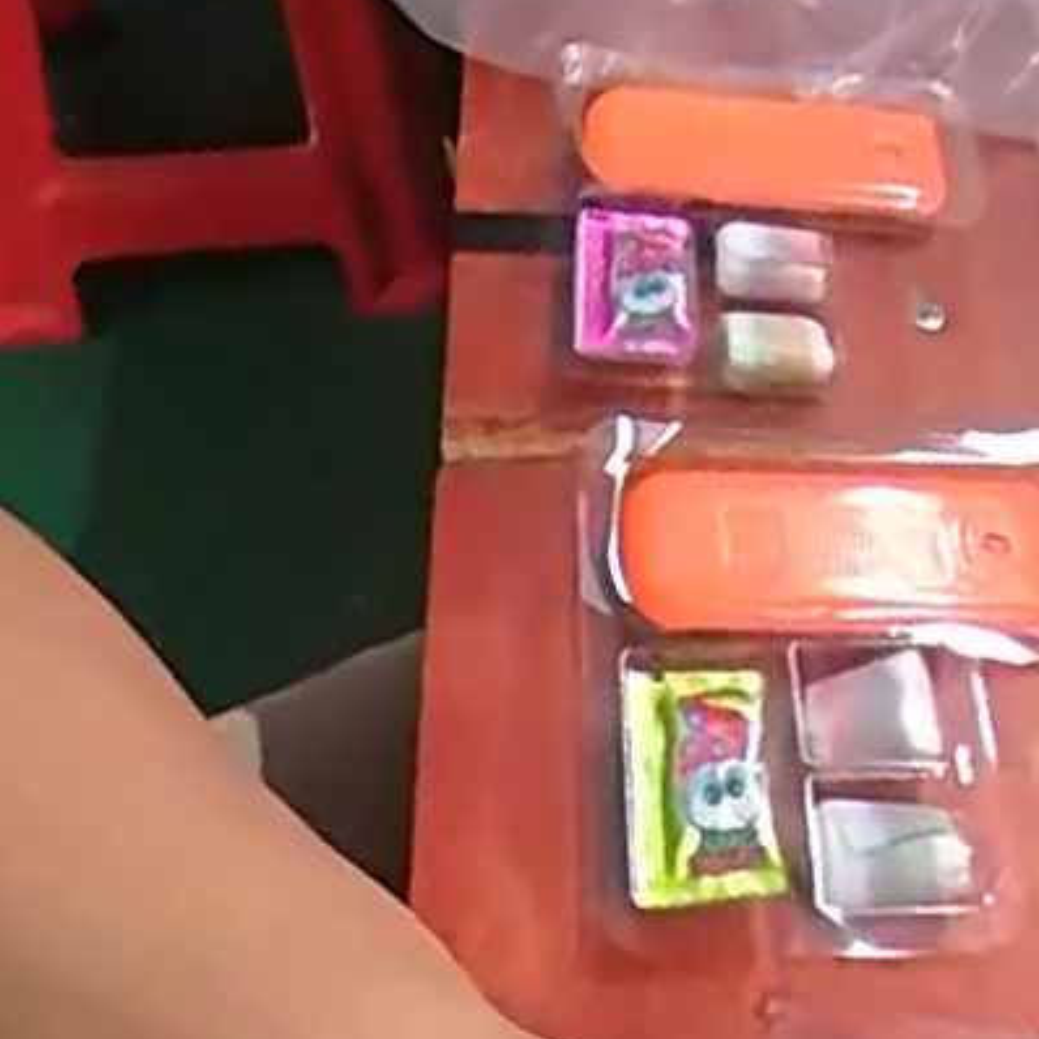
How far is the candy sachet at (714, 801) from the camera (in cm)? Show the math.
Edges: (695, 669), (706, 906)
True span parallel to the image plane ≈ 5.0 cm
Span in pixels = sqrt((706 - 695)^2 + (906 - 669)^2) = 237 px
Focal length ≈ 1640 px
Distance from the camera = focal length * true span / span in pixels = 1640 * 5.0 / 237 = 34.6 cm
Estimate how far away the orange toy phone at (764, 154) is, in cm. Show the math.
Edges: (577, 136), (948, 168)
True span parallel to the image plane ≈ 11.0 cm
Span in pixels = sqrt((948 - 577)^2 + (168 - 136)^2) = 372 px
Distance from the camera = focal length * true span / span in pixels = 1640 * 11.0 / 372 = 48.5 cm
